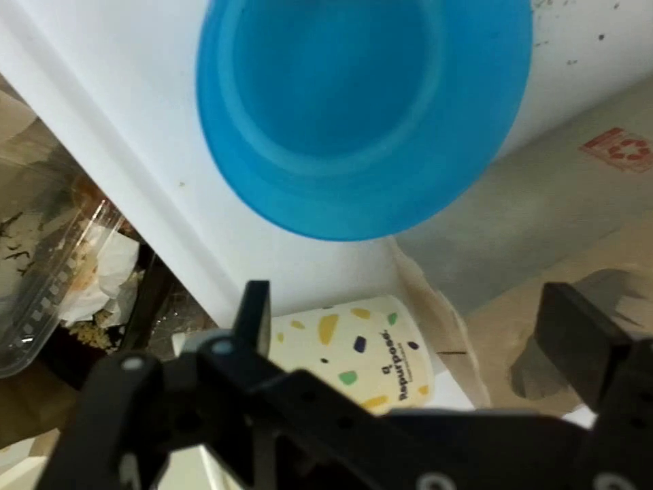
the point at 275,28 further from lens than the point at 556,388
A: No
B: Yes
A: No
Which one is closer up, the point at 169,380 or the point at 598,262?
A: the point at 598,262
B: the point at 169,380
B: the point at 169,380
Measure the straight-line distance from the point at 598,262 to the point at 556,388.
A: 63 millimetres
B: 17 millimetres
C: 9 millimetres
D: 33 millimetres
A: 63 millimetres
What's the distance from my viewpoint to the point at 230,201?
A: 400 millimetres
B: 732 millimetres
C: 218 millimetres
C: 218 millimetres
